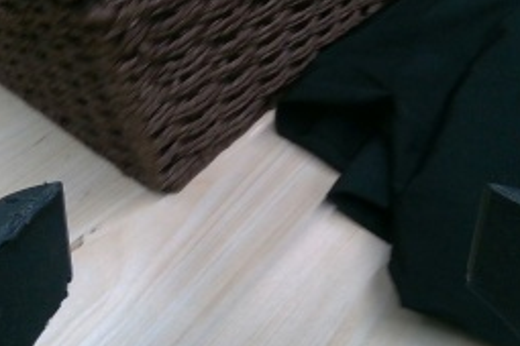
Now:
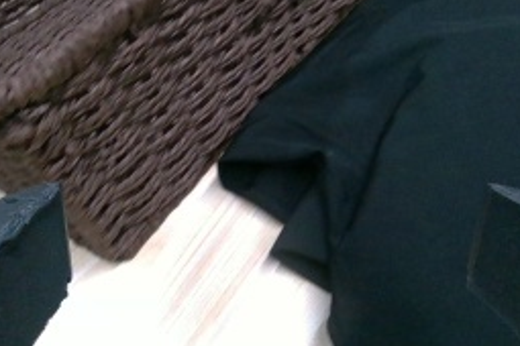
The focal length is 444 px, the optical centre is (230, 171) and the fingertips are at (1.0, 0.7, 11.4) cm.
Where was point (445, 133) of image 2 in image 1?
out of view
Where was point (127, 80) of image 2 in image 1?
out of view
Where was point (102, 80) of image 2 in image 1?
out of view
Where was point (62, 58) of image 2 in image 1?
out of view
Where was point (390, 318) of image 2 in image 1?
[460, 261]
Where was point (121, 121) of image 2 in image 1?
[193, 34]
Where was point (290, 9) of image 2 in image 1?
out of view
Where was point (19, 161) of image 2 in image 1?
[96, 48]
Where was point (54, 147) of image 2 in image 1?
[128, 42]
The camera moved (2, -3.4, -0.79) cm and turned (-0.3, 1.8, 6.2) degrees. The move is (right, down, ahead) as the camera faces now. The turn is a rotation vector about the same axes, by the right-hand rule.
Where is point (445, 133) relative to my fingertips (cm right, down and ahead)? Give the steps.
Same point in image 1: out of view, so can't triangulate
Depth ≈ 21.1 cm
Right of the camera = (x - centre x) · depth / focal length = (445 - 230) · 21.1 / 444 = 10.2 cm
Down from the camera = (y - centre y) · depth / focal length = (133 - 171) · 21.1 / 444 = -1.8 cm
Offset = (right, down, depth) - fingertips = (10.2, -1.8, 21.1) - (1.0, 0.7, 11.4) = (9.2, -2.5, 9.7) cm
Is that point where the fingertips would close? no
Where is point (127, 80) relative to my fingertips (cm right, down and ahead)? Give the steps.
Same point in image 1: out of view, so can't triangulate
Depth ≈ 18.3 cm
Right of the camera = (x - centre x) · depth / focal length = (127 - 230) · 18.3 / 444 = -4.2 cm
Down from the camera = (y - centre y) · depth / focal length = (80 - 171) · 18.3 / 444 = -3.8 cm
Offset = (right, down, depth) - fingertips = (-4.2, -3.8, 18.3) - (1.0, 0.7, 11.4) = (-5.2, -4.5, 6.9) cm
Is that point where the fingertips would close? no
